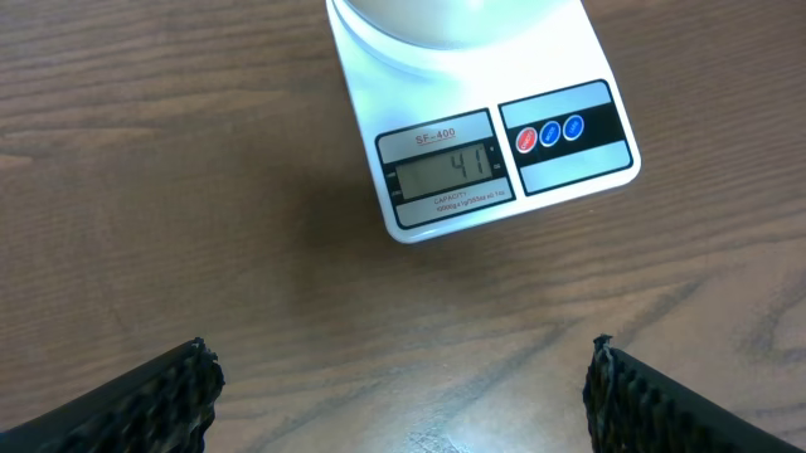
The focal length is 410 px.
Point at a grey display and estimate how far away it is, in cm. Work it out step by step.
Location: (435, 174)
Edge pixels: (400, 183), (488, 159)
Apparent span = √((488 − 400)² + (183 − 159)²) = 91 px
Physical span ≈ 5.1 cm
Distance = focal length × physical span ÷ apparent span = 410 × 5.1 ÷ 91 = 23.0 cm
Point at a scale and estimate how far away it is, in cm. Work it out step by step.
Location: (496, 131)
Edge pixels: (359, 125), (605, 56)
Apparent span = √((605 − 359)² + (125 − 56)²) = 255 px
Physical span ≈ 15.0 cm
Distance = focal length × physical span ÷ apparent span = 410 × 15.0 ÷ 255 = 24.1 cm
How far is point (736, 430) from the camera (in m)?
0.06
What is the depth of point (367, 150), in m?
0.23
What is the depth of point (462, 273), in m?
0.23
